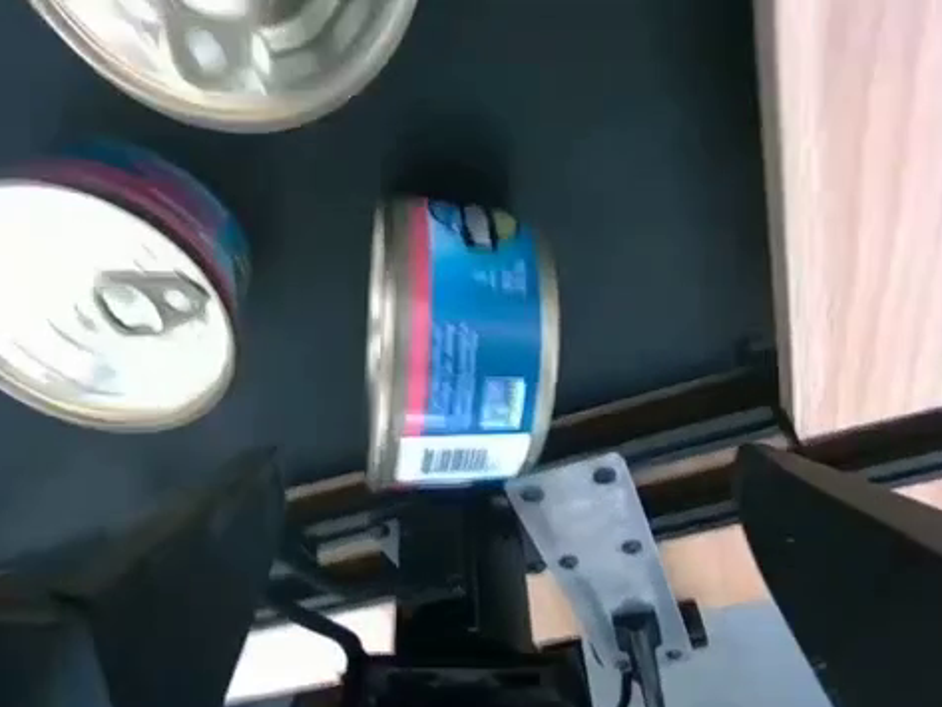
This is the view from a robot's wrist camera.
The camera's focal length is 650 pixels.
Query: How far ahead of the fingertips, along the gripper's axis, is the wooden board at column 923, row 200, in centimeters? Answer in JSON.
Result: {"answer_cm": 7}
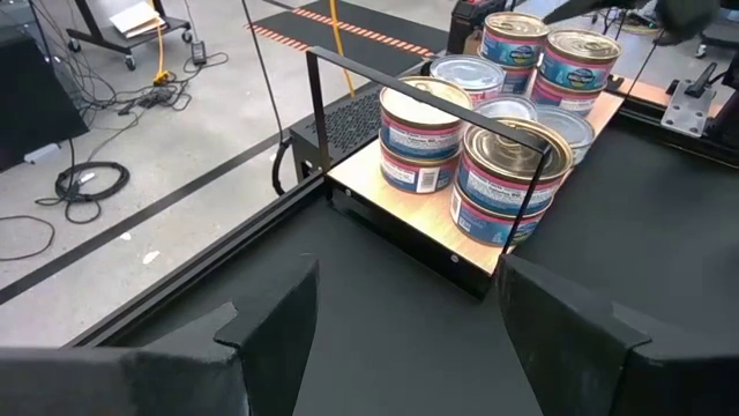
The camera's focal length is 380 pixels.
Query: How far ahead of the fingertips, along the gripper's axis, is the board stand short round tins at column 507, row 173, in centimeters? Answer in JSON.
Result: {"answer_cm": 17}
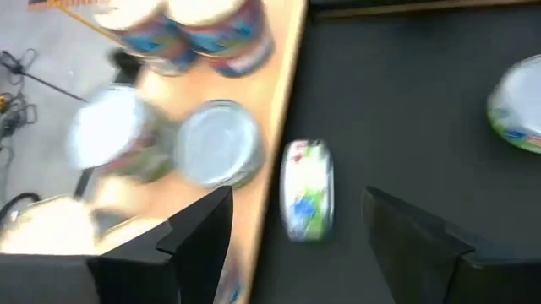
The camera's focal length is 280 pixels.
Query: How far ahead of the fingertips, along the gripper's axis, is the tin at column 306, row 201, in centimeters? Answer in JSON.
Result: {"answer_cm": 9}
